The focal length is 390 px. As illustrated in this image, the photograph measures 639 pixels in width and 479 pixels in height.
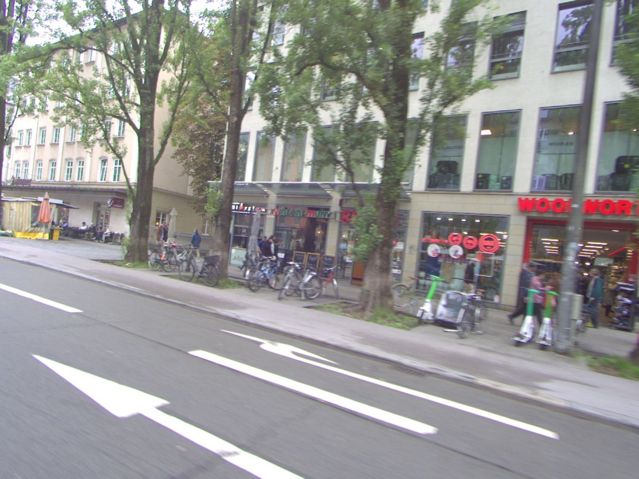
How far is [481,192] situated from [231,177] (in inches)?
373

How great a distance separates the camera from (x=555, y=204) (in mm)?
14206

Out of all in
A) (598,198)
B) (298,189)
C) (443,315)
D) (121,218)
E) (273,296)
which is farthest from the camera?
(121,218)

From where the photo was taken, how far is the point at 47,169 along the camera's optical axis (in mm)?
33556

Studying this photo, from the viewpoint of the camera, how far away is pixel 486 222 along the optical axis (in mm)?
16959

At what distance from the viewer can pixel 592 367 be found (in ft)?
24.9

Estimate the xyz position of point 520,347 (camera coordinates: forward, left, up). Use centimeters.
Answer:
(831, -415, -215)

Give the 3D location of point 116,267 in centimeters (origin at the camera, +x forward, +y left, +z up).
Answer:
(1367, 724, -96)

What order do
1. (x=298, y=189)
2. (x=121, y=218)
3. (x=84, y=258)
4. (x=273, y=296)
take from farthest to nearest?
(x=121, y=218) → (x=298, y=189) → (x=84, y=258) → (x=273, y=296)

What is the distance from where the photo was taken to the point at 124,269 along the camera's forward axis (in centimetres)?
1338

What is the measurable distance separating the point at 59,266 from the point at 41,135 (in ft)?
98.5

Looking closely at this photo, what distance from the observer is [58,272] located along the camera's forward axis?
38.1 ft

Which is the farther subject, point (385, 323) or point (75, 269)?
point (75, 269)

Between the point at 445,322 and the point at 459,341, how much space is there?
1.45m

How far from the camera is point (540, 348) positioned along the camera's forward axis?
843cm

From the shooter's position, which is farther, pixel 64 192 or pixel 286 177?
pixel 64 192

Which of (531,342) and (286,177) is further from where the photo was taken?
(286,177)

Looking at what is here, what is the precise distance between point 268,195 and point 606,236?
15.0 metres

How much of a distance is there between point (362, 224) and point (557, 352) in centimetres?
506

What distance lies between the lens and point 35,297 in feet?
23.7

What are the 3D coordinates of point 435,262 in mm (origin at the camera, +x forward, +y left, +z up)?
(16539, -4792, -944)

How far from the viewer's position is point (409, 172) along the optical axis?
10.0m

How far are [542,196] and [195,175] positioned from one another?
2021 cm
